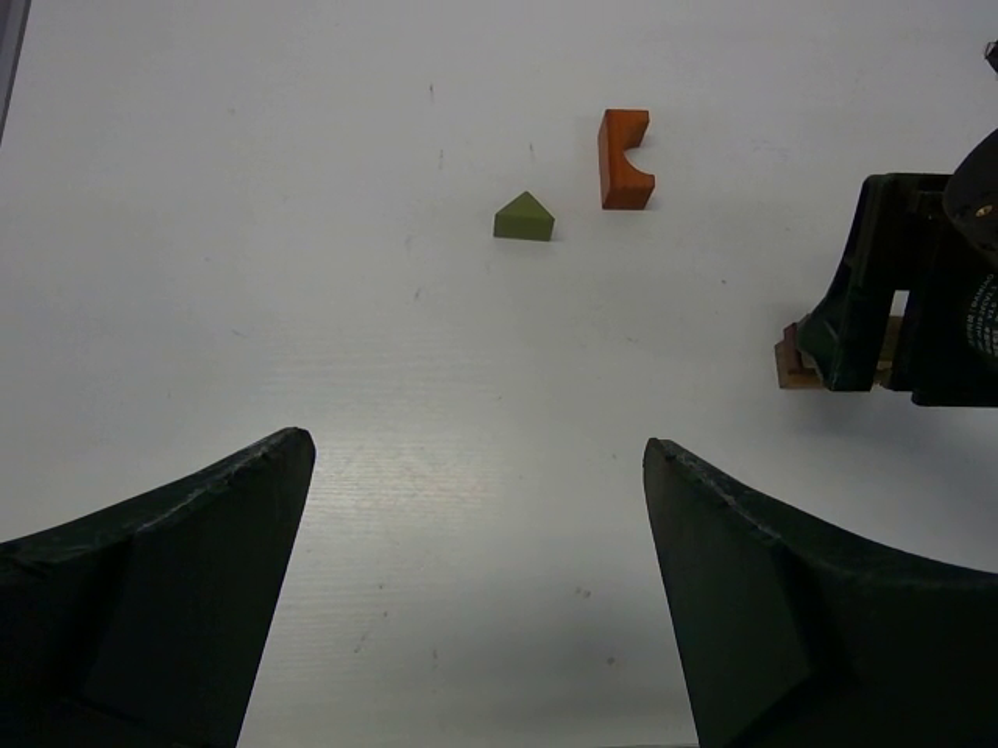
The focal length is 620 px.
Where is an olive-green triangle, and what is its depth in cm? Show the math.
Position in the image: (524, 218)
Edges: (496, 213), (553, 218)
Size in pixels = sqrt((553 - 496)^2 + (218 - 213)^2) = 57 px
Actual size ≈ 3.7 cm
Depth = focal length * actual size / size in pixels = 620 * 3.7 / 57 = 40.2 cm
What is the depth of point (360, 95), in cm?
43.9
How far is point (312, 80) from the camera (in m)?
0.441
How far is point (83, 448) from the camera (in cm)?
37.0
